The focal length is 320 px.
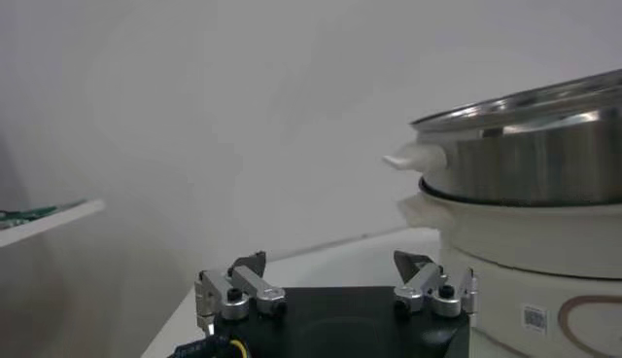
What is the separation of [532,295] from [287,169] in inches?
18.08

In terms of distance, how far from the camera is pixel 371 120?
0.615 metres

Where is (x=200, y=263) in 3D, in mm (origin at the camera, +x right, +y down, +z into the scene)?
(-239, 170, 670)

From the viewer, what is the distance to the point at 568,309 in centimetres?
23.7

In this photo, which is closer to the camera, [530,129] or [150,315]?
[530,129]

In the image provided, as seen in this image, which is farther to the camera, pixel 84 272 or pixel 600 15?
pixel 84 272

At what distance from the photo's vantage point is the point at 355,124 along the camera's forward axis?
2.025 ft

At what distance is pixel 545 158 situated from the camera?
21.7cm

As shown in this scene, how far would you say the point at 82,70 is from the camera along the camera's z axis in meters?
0.608

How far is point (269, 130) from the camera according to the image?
62.2cm

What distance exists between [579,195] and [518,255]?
67 mm

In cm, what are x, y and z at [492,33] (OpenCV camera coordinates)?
(32.9, -27.4, 58.4)

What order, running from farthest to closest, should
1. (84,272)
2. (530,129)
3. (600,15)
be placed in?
(84,272) > (600,15) > (530,129)

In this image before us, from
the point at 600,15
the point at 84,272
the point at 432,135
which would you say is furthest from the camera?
the point at 84,272

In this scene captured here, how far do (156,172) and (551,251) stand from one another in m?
0.641

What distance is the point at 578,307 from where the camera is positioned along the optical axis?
0.233m

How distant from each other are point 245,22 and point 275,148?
0.237 metres

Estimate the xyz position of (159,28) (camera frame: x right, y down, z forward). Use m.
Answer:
(-0.289, -0.286, 0.593)

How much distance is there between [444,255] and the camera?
13.87 inches

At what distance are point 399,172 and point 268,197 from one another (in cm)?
26.6

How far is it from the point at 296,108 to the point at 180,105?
0.744 feet

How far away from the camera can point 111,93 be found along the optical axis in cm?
61.5
